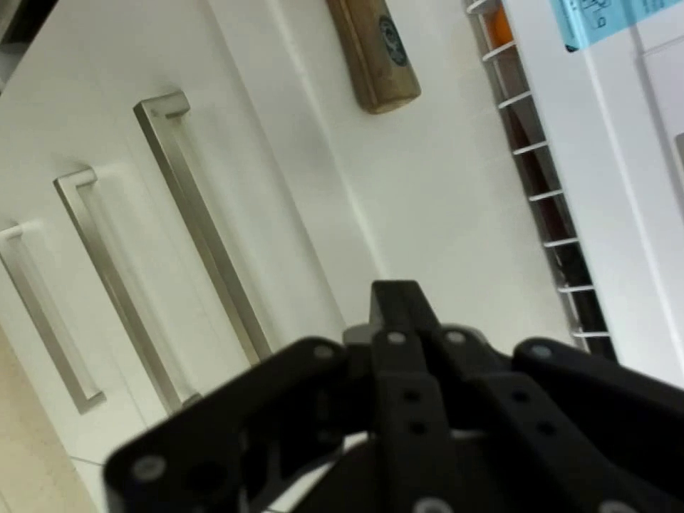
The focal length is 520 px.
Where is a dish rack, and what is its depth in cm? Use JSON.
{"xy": [502, 63], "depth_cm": 37.3}
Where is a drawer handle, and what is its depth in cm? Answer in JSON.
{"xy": [87, 396], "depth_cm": 66.0}
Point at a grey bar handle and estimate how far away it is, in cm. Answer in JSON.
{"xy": [68, 184], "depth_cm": 45.1}
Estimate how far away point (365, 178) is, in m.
0.266
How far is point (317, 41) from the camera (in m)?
0.258
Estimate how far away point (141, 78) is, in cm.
38.0
